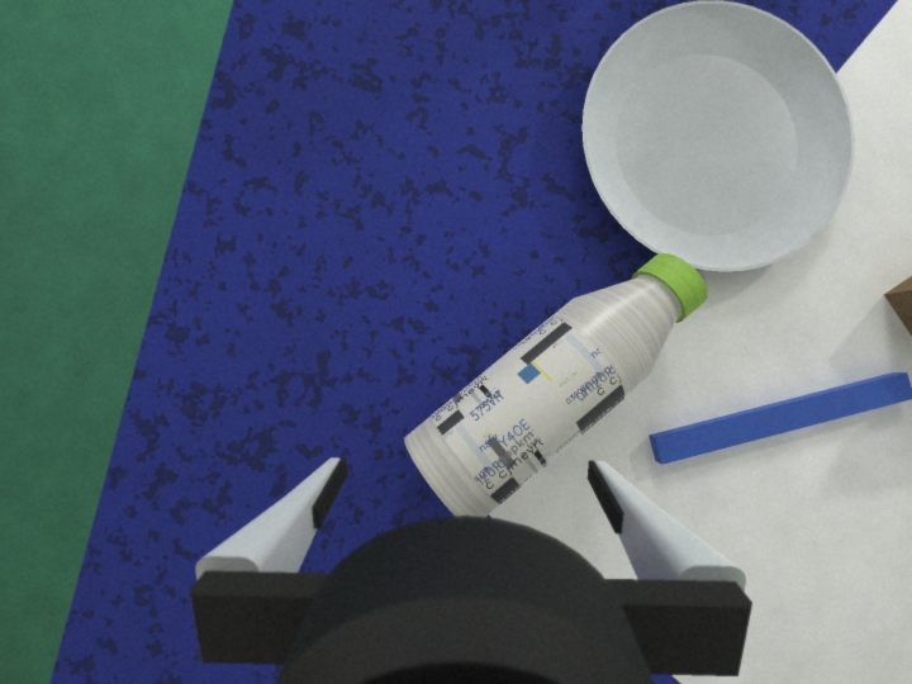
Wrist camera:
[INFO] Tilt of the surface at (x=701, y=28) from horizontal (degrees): 24
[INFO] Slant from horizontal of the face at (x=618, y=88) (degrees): 21
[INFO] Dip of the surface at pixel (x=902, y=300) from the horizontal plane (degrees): 90
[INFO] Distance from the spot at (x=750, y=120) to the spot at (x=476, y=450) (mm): 224
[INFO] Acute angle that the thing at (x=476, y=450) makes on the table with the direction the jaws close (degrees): 40
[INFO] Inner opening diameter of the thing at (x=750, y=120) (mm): 136
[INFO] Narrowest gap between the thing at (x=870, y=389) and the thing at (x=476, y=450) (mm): 34
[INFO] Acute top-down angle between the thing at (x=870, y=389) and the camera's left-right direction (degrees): 14
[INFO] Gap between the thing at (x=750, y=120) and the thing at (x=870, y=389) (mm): 69
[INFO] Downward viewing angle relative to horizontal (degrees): 86
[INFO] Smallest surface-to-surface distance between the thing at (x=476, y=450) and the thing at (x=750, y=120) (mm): 7
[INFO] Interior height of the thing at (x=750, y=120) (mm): 10
